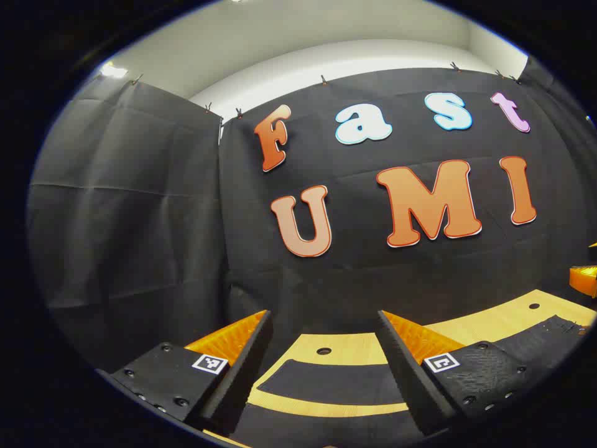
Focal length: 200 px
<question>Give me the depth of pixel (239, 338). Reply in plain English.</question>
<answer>Judging by eye, pixel (239, 338) is 3.7 in from the camera.</answer>
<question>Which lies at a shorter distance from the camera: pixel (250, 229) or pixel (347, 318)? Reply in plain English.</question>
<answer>Checking pixel (250, 229) against pixel (347, 318), the one with less depth is pixel (347, 318).</answer>
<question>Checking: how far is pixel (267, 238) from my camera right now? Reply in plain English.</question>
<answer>In this image, the depth of pixel (267, 238) is roughly 33.9 in.</answer>
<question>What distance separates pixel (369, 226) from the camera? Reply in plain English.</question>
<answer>Pixel (369, 226) is at a depth of 26.4 in.</answer>
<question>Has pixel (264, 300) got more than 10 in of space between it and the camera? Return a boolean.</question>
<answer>true</answer>
